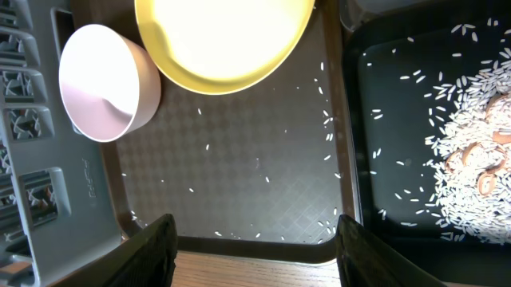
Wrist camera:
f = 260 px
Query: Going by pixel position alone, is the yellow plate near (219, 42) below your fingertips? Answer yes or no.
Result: No.
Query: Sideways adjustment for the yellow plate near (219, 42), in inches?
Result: To line the gripper up with the yellow plate, it needs to move 1.4 in to the left.
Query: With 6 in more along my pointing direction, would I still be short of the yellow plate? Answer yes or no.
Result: Yes.
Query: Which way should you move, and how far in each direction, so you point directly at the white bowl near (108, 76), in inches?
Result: Before approaching the white bowl, the arm must first move 7.0 in to the left and 0.6 in up.
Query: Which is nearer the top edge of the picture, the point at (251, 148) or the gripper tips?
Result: The point at (251, 148) is nearer the top of the picture than the gripper tips.
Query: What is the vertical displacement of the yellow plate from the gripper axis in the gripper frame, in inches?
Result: The up/down move of the end effector in its own frame that lines it up with the yellow plate is 2.2 in up.
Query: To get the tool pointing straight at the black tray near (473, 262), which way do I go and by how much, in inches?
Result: Aiming the tool tip at the black tray near (473, 262) without moving forward requires 6.6 in to the right and 3.7 in down.
